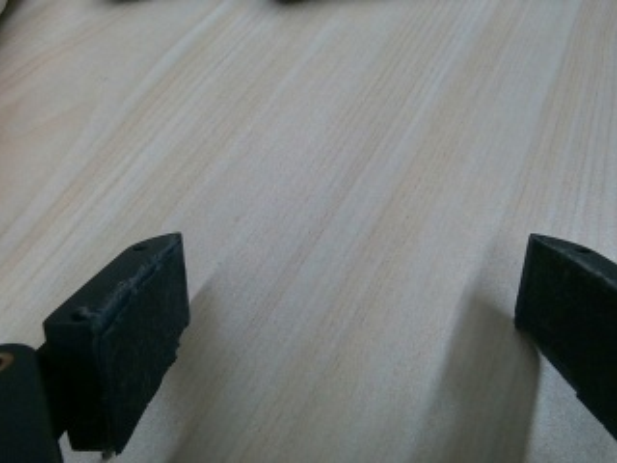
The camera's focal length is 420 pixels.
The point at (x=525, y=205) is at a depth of 11.7cm.
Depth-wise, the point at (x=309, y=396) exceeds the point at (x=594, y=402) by 2.6cm.
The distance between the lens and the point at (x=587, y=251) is 7.6cm.
